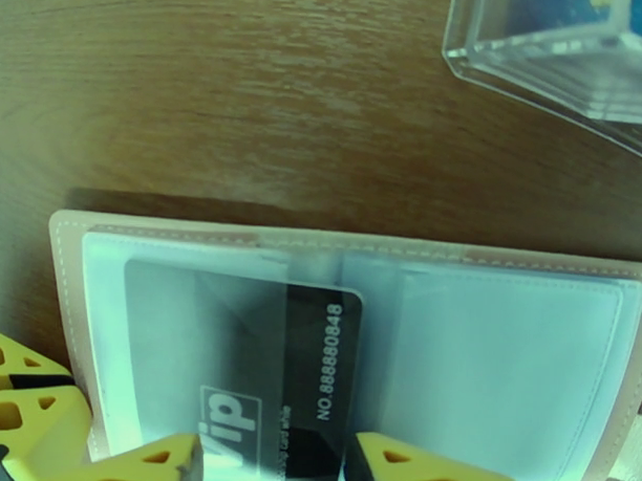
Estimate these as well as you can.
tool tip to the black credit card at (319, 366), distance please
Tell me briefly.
Estimated at 1.8 centimeters.
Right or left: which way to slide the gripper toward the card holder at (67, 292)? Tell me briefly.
Easy: left.
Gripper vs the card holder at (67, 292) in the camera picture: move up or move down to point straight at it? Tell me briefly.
Up.
